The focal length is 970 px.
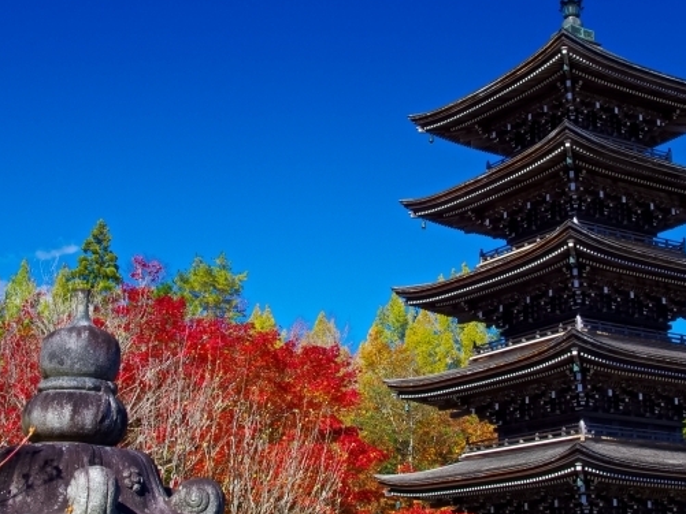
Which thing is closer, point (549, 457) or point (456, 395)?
point (549, 457)

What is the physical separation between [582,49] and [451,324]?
33.1m

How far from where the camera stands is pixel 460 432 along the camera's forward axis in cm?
4000

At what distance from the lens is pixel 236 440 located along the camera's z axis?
22.8m

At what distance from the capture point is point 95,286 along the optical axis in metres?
43.0

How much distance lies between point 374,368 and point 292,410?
17.3 m

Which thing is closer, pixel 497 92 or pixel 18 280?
pixel 497 92

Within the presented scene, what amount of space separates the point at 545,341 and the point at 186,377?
888cm

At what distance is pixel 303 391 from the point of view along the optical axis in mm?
28596

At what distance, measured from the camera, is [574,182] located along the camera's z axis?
2343cm

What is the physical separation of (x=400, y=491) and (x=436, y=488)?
1.16 meters

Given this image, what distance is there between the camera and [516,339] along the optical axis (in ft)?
79.3

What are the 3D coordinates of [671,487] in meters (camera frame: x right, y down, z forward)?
(7.06, 4.95, 20.93)

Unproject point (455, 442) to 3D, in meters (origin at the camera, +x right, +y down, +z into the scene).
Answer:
(4.55, 7.49, 39.52)

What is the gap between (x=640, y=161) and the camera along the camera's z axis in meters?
23.6

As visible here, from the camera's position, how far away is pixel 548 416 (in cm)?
2309

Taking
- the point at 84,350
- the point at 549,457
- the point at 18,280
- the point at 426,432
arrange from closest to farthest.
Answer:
the point at 84,350, the point at 549,457, the point at 426,432, the point at 18,280

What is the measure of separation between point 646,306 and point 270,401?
10.9 metres

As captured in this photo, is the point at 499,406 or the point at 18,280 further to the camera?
the point at 18,280

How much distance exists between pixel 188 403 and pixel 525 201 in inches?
395

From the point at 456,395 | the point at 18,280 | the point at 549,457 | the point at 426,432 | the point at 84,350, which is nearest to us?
the point at 84,350

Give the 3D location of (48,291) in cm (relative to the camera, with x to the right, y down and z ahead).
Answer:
(-1000, 118, 3324)

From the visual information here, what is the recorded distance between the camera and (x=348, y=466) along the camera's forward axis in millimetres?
25965
